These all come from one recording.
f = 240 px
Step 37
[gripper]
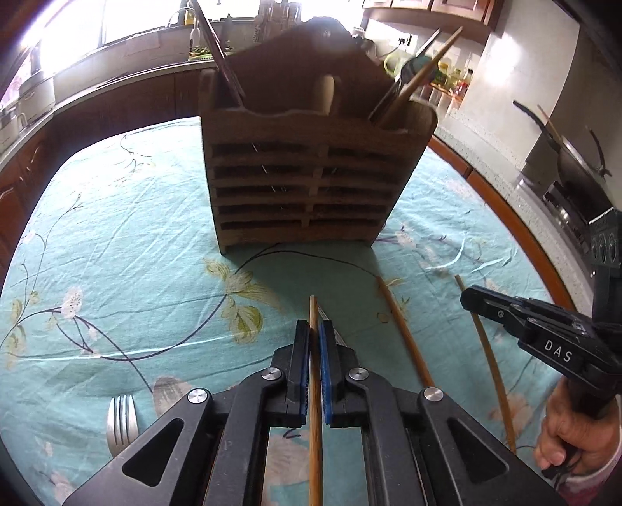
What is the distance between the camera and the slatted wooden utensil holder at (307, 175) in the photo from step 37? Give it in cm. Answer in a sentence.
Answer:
The distance from the camera to the slatted wooden utensil holder at (307, 175) in the photo from step 37 is 15.5cm.
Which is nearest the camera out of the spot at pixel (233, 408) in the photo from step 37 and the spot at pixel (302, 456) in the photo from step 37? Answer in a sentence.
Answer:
Of the spot at pixel (233, 408) in the photo from step 37 and the spot at pixel (302, 456) in the photo from step 37, the shallower in depth is the spot at pixel (233, 408) in the photo from step 37.
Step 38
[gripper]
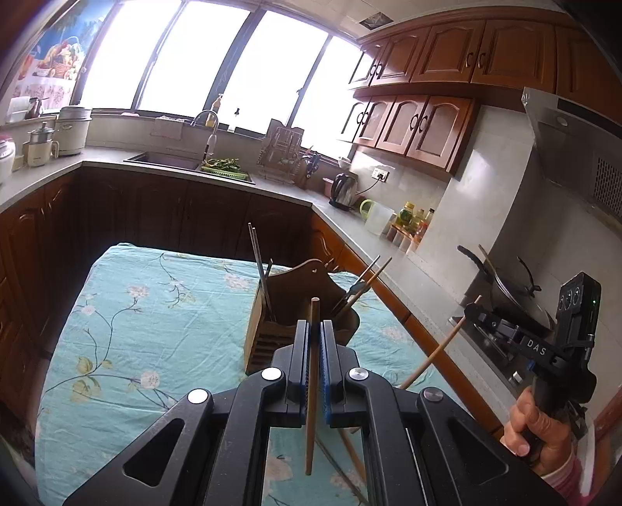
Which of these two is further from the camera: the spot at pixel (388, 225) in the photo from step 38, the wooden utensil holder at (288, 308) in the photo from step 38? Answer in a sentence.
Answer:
Of the spot at pixel (388, 225) in the photo from step 38 and the wooden utensil holder at (288, 308) in the photo from step 38, the one with the larger depth is the spot at pixel (388, 225) in the photo from step 38.
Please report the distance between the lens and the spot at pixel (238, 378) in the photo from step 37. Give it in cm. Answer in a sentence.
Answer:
The image puts the spot at pixel (238, 378) in the photo from step 37 at a depth of 14.2cm.
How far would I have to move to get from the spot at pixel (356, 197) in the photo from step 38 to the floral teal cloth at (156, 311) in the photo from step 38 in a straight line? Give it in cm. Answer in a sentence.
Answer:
The real-world distance between the spot at pixel (356, 197) in the photo from step 38 and the floral teal cloth at (156, 311) in the photo from step 38 is approximately 182.2cm.
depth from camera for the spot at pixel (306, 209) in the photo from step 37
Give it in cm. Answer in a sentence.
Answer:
The distance between the camera and the spot at pixel (306, 209) in the photo from step 37 comes out to 18.3cm.
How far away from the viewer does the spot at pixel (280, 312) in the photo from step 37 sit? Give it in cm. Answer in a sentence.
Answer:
Measured from the camera, the spot at pixel (280, 312) in the photo from step 37 is 17.7cm away.
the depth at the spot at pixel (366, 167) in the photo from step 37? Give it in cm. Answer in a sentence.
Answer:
From the lens, the spot at pixel (366, 167) in the photo from step 37 is about 15.8cm away.
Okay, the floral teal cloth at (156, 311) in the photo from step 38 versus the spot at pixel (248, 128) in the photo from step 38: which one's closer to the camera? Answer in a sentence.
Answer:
In the depth comparison of the floral teal cloth at (156, 311) in the photo from step 38 and the spot at pixel (248, 128) in the photo from step 38, the closer one is the floral teal cloth at (156, 311) in the photo from step 38.
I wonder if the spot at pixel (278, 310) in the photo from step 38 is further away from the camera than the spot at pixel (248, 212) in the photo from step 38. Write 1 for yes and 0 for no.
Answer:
0
